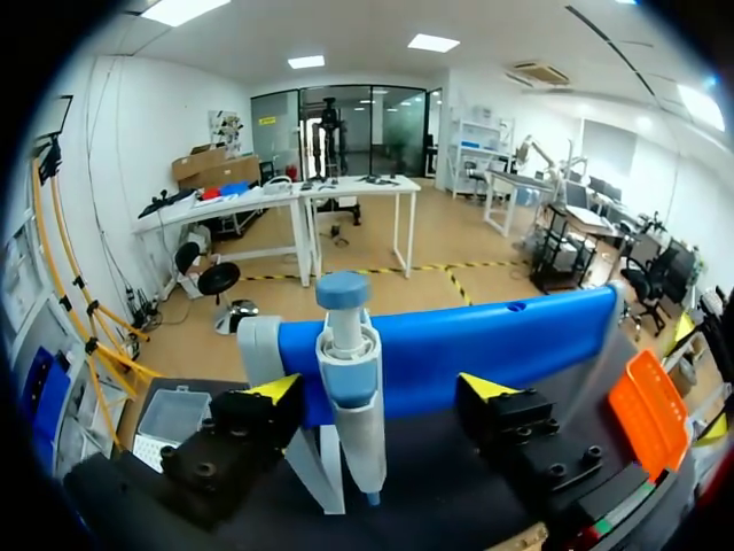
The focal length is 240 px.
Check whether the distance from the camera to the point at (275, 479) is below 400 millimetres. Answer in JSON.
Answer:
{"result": true}
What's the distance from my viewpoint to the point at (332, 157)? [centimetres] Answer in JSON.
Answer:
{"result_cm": 252.9}
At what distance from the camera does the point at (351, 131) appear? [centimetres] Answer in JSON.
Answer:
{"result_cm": 463.0}
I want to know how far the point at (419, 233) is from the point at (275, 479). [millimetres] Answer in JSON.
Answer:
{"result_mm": 2675}
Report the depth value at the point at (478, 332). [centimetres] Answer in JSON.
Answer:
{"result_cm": 12.6}
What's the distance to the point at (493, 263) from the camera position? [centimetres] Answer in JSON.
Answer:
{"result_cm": 220.0}
